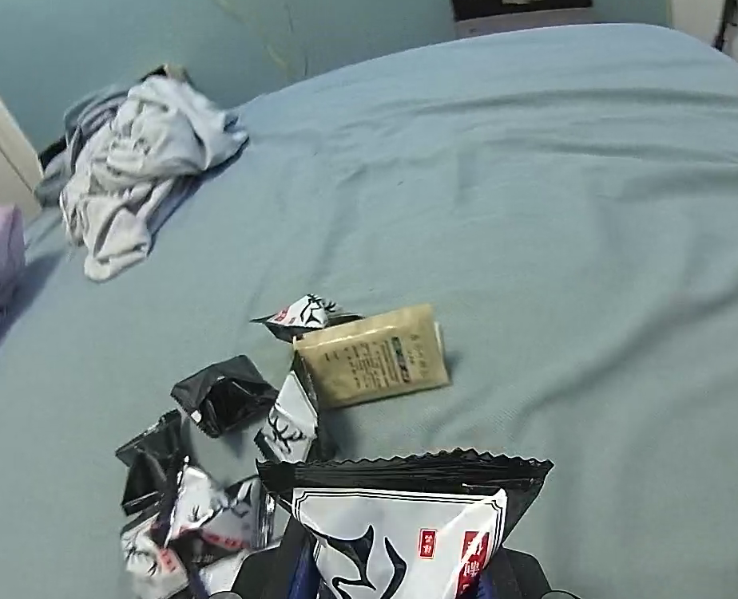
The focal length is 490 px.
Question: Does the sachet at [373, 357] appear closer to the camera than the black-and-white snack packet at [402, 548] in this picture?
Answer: No.

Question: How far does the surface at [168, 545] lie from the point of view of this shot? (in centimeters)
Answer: Around 21.9cm.

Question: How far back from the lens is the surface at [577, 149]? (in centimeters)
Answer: Around 38.6cm.

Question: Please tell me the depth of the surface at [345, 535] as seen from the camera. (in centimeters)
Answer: Around 8.7cm.

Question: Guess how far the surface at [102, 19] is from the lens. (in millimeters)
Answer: Around 1358mm.

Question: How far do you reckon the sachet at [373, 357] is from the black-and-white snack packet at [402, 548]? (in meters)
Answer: Around 0.174m.

